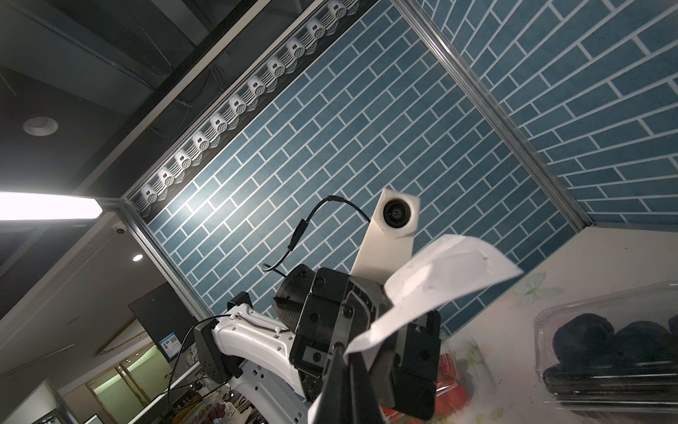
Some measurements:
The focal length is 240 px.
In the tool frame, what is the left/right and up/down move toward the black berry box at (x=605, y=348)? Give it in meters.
Right by 0.348m; down by 0.196m

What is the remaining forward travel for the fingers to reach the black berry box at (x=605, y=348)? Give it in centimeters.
15.2cm

